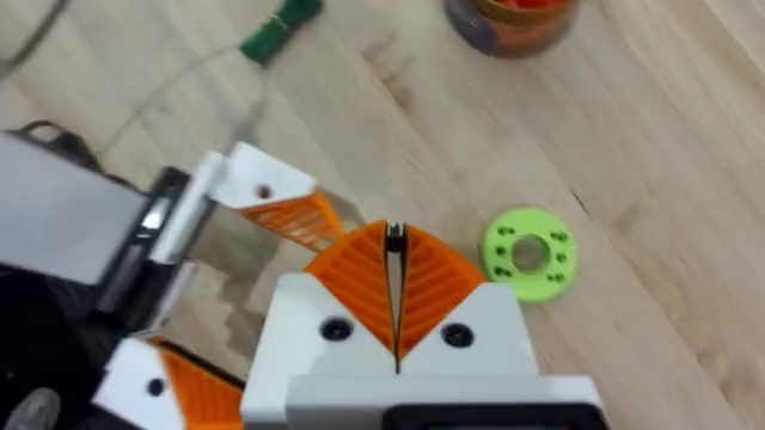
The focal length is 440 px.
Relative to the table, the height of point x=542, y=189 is 0 in.
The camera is 18 in above the table.
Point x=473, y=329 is 14 in above the table.
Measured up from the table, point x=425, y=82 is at 0 in.
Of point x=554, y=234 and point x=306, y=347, point x=554, y=234 is lower.
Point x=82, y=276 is 9 in above the table.
